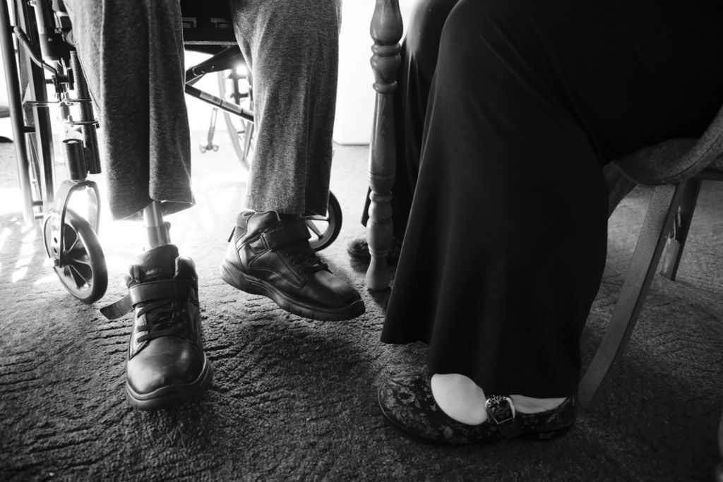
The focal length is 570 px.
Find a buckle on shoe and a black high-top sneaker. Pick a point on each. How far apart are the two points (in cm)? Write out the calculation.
Buckle on shoe: at (503, 416), depth ≈ 70.9 cm
Black high-top sneaker: at (162, 332), depth ≈ 80.0 cm
Gap across the image ≈ 46.5 cm
Depth gap = 80.0 − 70.9 = 9.1 cm
Total distance = √(gap across the image² + depth gap²) = √(46.5² + 9.1²) = 47.4 cm
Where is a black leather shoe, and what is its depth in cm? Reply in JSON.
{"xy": [446, 430], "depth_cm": 71.2}
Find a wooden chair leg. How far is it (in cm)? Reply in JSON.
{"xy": [632, 288], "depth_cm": 73.4}
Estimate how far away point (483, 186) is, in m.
0.625
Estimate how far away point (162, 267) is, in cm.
84.3
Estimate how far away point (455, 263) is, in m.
0.657
